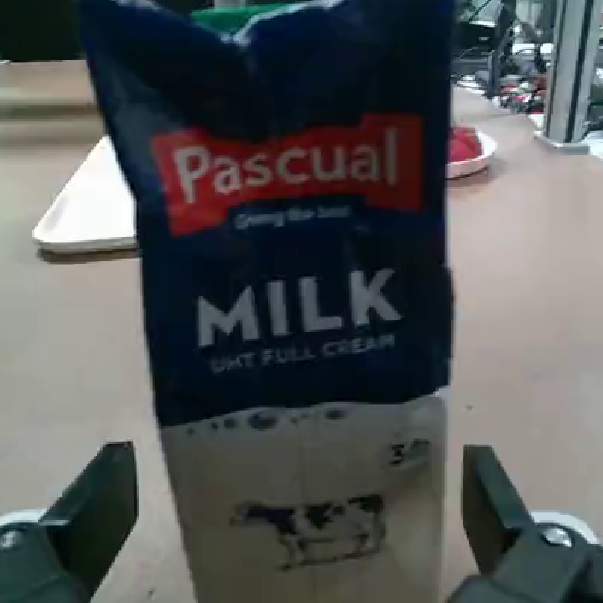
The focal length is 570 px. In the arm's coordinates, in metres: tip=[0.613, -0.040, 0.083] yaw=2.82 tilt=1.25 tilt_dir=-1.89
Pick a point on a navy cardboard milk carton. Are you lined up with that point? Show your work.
Navy cardboard milk carton: at (288, 266)
Going straight down, the gripper lands at: (303, 451)
Offset right in the image ≈ 0.000 m
Offset up in the image ≈ -0.013 m, after correcting for the viewing angle (in raw pixels, the point is above the landing spot)
Image right, in the arm's axes = (cos(yaw), sin(yaw)) = (cos(2.82), sin(2.82)) = (-0.949, 0.316)
Image up, in the arm's axes = (-sin(yaw), cos(yaw)) = (-0.316, -0.949)
Move = offset right · image right + offset up · image up = 0.000 · (-0.949, 0.316) + (-0.013) · (-0.316, -0.949) = (0.004, 0.012) m
Goal = tip + move = (0.613, -0.040) + (0.004, 0.012) = (0.617, -0.028) m
Length of the move = √(0.004² + 0.012²) = 0.013 m
Lined up (within 0.02 m)? 0.013 < 0.02, so yes
